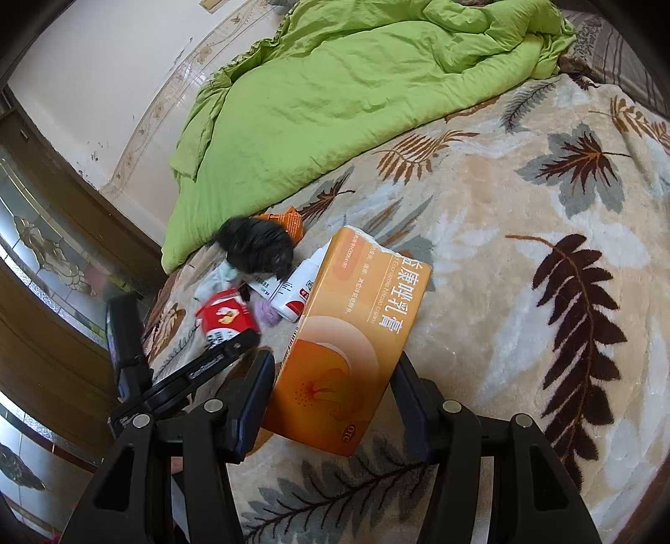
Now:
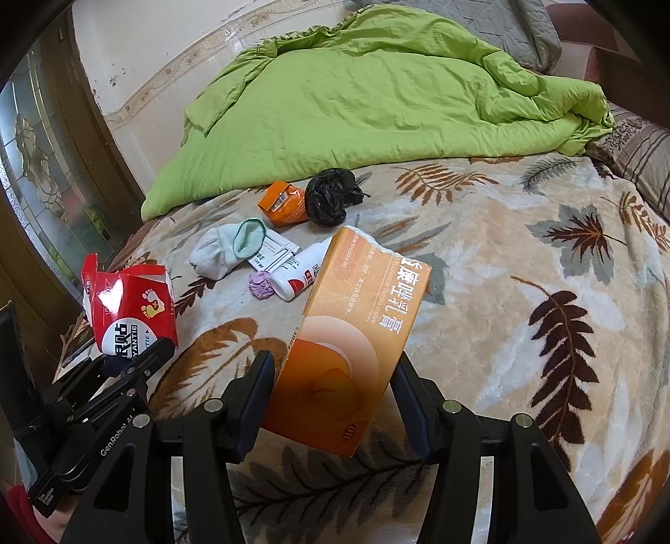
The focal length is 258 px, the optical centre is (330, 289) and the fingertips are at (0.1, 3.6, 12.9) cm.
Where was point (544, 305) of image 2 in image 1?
[548, 259]
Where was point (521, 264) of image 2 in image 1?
[515, 217]
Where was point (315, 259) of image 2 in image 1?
[308, 276]
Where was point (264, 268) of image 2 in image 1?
[270, 294]
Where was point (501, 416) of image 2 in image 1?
[503, 411]
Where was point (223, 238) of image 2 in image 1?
[222, 271]
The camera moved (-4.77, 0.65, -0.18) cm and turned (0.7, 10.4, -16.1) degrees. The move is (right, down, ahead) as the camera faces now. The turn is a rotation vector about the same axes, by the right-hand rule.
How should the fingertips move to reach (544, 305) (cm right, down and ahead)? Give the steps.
Match in image 1: (548, 259)
Lens distortion: too large to triangulate
Depth ≈ 14.8 cm
Right of the camera ≈ 16.6 cm
Down from the camera ≈ 1.2 cm
From the fingertips = (right, down, depth) - fingertips = (16.6, 1.2, 14.8) - (0.1, 3.6, 12.9) = (16.5, -2.4, 1.9) cm
Between the fingers? no
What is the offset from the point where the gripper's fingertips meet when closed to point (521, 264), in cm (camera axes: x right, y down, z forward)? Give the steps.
Match in image 1: (515, 217)
Lens distortion: too large to triangulate
Depth ≈ 18.3 cm
Right of the camera ≈ 17.0 cm
Down from the camera ≈ -2.2 cm
From the fingertips = (right, down, depth) - fingertips = (17.0, -2.2, 18.3) - (0.1, 3.6, 12.9) = (16.9, -5.8, 5.4) cm
Between the fingers? no
